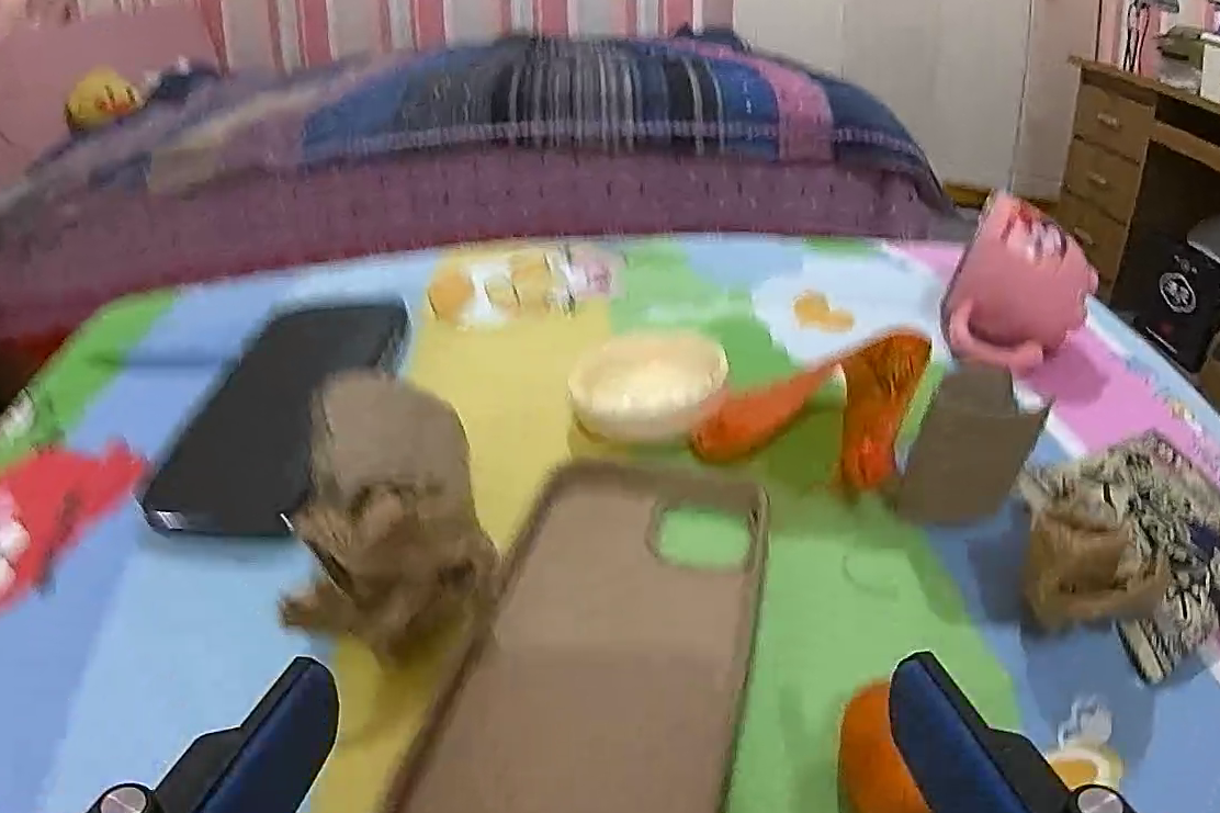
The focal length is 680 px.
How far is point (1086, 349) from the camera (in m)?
0.316
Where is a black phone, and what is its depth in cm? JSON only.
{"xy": [281, 419], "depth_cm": 24.9}
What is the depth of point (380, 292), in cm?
35.7
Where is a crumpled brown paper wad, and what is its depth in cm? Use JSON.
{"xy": [396, 512], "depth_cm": 16.9}
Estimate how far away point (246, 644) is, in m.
0.183
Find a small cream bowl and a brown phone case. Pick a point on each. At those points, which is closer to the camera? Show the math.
Small cream bowl: pixel (648, 386), depth ≈ 26.2 cm
Brown phone case: pixel (599, 688), depth ≈ 17.3 cm
Compare the depths: 17.3 < 26.2
Answer: brown phone case
